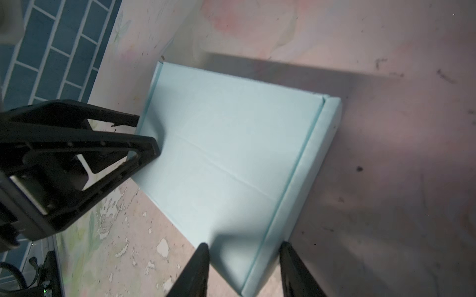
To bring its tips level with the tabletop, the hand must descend 1.5 inches.
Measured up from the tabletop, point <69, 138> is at 3.9 inches.
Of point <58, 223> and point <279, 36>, point <279, 36> is lower.
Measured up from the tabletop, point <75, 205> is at 3.4 inches.
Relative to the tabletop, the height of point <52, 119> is 3.9 inches.
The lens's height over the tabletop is 4.8 inches.
